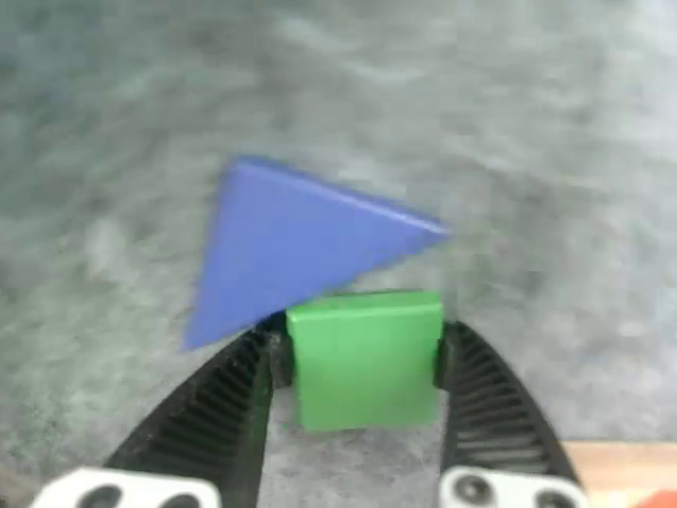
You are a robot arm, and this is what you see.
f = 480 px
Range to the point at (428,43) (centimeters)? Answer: 9 centimeters.
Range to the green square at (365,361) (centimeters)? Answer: 12 centimeters.
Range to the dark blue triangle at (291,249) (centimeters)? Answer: 10 centimeters.
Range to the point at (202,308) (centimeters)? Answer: 11 centimeters.
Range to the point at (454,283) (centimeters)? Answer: 11 centimeters.
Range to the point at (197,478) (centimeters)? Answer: 8 centimeters.
